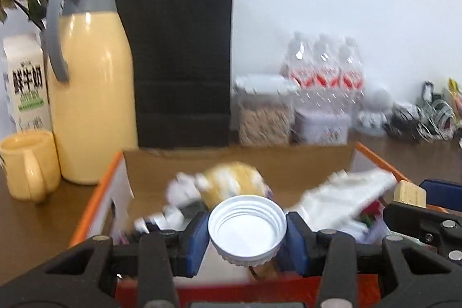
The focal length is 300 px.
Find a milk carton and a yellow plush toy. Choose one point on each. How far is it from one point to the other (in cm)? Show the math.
Milk carton: at (23, 60), depth ≈ 40.1 cm
Yellow plush toy: at (226, 180), depth ≈ 26.3 cm
Offset in the image plane ≈ 40.7 cm
Depth offset = 40.1 - 26.3 = 13.8 cm
Straight-line distance = sqrt(offset in the image plane^2 + depth offset^2) = sqrt(40.7^2 + 13.8^2) = 43.0 cm
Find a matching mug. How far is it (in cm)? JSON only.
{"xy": [28, 154], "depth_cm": 32.8}
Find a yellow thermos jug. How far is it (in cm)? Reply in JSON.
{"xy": [87, 44], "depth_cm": 35.5}
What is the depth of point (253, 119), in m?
0.564
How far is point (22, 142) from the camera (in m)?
0.379
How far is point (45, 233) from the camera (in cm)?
29.4
